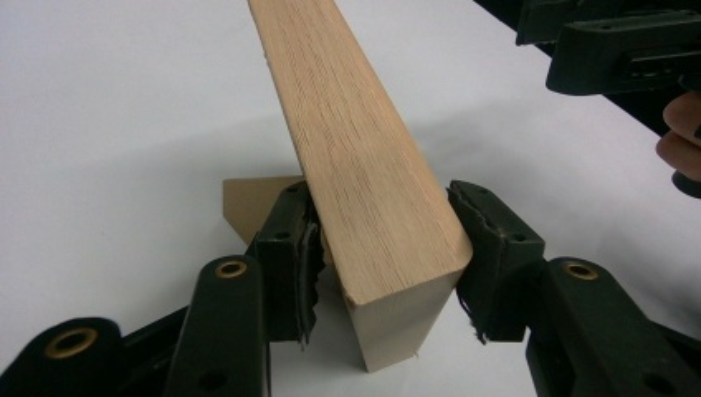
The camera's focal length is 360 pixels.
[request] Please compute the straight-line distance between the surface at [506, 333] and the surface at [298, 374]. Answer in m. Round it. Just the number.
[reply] 0.12
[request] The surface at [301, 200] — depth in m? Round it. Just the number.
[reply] 0.09
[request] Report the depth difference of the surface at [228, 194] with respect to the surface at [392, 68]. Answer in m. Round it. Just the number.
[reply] -0.15
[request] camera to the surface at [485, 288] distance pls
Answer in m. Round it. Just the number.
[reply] 0.07
